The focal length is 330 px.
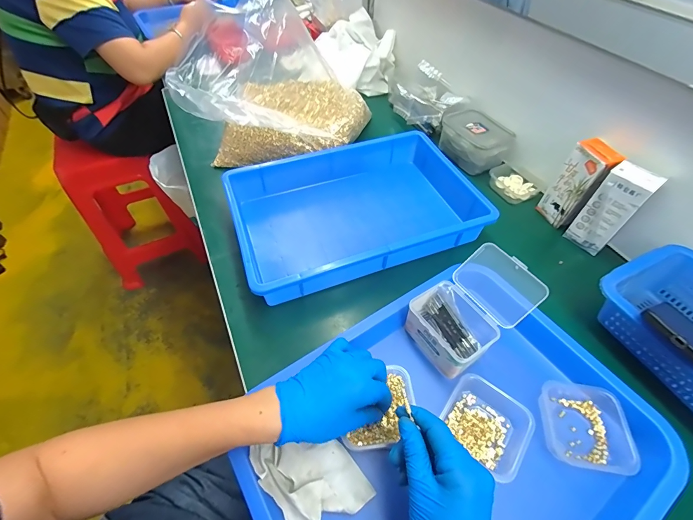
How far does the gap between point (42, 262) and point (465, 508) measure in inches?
78.02

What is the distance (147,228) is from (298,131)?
1.354 meters

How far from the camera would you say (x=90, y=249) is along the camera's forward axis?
154.0 cm

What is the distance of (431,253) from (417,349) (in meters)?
0.156

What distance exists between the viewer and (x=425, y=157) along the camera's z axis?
2.004 ft

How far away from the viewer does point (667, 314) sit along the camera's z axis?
0.426 m

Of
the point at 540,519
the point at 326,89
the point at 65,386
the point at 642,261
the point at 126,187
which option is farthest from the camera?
the point at 126,187

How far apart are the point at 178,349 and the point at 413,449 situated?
1242 millimetres

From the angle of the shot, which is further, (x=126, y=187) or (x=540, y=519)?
(x=126, y=187)

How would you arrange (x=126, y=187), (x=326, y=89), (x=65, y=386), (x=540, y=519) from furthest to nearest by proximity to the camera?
1. (x=126, y=187)
2. (x=65, y=386)
3. (x=326, y=89)
4. (x=540, y=519)

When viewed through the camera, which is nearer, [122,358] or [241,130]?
[241,130]

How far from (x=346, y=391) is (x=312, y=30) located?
3.407 ft

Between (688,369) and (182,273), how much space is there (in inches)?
58.34

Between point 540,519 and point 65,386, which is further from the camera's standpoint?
point 65,386

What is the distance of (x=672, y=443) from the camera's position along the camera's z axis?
1.073ft

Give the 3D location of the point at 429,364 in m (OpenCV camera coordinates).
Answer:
(0.103, 0.129, 0.405)

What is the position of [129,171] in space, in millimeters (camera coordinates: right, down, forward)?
(-736, -299, 1114)

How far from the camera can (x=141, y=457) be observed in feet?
0.928

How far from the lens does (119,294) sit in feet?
4.577

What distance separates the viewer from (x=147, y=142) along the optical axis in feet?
3.540

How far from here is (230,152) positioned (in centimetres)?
61.7

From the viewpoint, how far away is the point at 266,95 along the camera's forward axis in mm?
707

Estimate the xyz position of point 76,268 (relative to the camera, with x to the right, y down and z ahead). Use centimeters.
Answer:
(-121.0, 3.8, 146.8)
